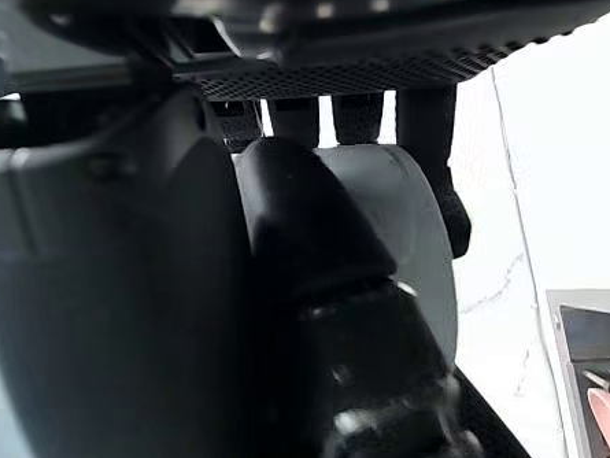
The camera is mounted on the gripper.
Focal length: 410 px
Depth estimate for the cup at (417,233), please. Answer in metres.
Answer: 0.104
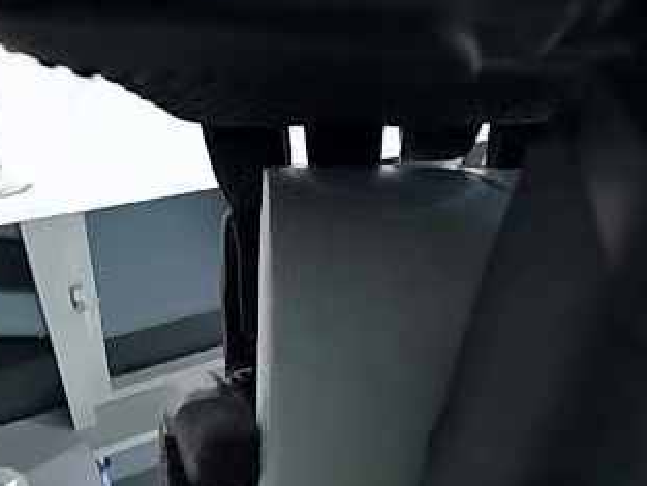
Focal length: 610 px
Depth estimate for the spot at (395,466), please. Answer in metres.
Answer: 0.086
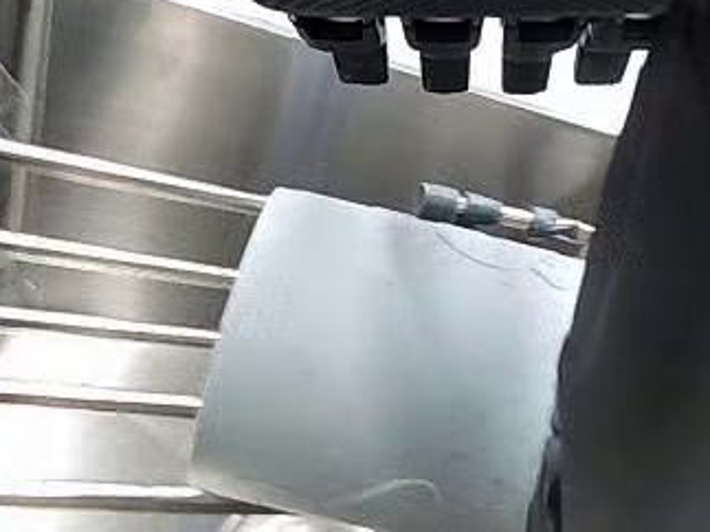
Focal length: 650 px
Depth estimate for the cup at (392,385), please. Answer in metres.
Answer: 0.149
